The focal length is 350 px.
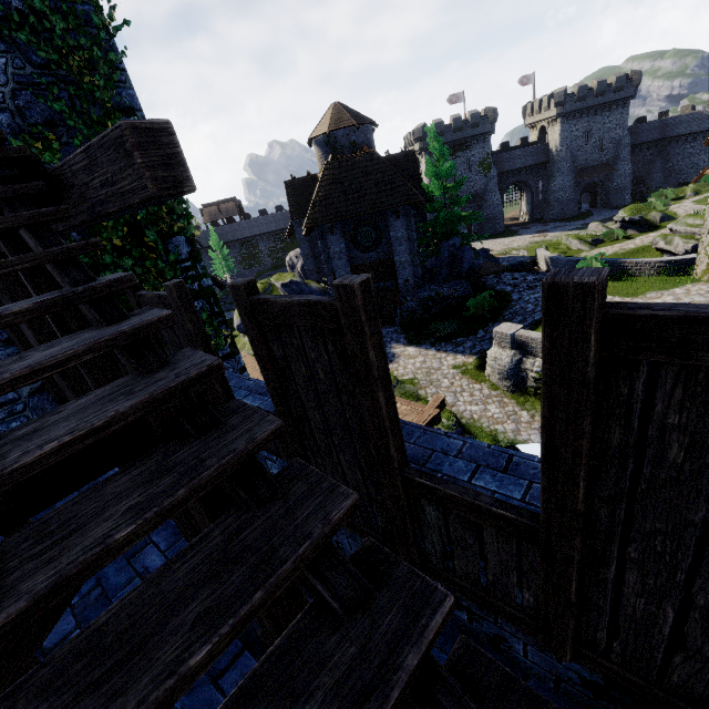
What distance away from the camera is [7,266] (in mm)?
1679

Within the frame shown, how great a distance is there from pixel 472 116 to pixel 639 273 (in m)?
42.3

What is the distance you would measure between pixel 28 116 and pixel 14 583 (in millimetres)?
8197

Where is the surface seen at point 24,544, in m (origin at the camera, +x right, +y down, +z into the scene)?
(-0.94, 0.54, 1.01)

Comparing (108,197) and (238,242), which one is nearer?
(108,197)

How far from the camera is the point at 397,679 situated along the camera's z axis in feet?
2.86

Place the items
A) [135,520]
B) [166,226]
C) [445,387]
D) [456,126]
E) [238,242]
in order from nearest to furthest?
[135,520] → [166,226] → [445,387] → [456,126] → [238,242]

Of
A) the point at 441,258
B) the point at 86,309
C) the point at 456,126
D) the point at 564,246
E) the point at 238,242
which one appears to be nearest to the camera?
the point at 86,309

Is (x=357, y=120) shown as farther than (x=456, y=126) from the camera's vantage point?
No

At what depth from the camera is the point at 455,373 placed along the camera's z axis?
1875cm

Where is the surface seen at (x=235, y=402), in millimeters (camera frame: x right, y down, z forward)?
(-501, 203, 1491)

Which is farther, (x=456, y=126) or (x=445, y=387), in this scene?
(x=456, y=126)

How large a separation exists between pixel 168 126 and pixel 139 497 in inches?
77.9

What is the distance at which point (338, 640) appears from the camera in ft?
3.19

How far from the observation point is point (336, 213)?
2081 centimetres

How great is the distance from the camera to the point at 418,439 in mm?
3139

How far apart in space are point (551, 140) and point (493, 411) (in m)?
57.3

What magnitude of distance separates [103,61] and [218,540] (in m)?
8.93

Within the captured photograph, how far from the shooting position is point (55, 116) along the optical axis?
616 centimetres

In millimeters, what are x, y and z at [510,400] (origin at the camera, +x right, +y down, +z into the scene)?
(7334, 2166, 16703)

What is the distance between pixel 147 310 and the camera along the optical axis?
5.65 feet

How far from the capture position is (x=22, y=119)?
5.89 metres

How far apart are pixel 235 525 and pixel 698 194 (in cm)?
5994
